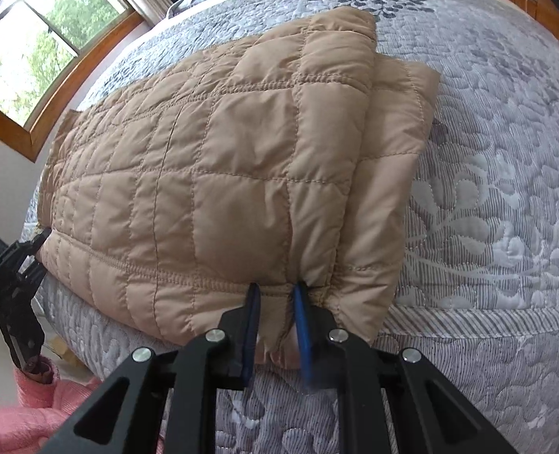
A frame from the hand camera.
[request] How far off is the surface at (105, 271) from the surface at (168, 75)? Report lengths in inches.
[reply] 7.1 inches
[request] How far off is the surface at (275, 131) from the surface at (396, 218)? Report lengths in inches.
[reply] 2.7 inches
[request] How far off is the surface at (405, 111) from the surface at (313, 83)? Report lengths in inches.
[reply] 2.0 inches
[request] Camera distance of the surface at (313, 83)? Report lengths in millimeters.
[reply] 108 millimeters
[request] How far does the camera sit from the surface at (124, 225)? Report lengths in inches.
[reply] 5.3 inches
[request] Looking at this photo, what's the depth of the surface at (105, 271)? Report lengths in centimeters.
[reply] 14.3 centimeters
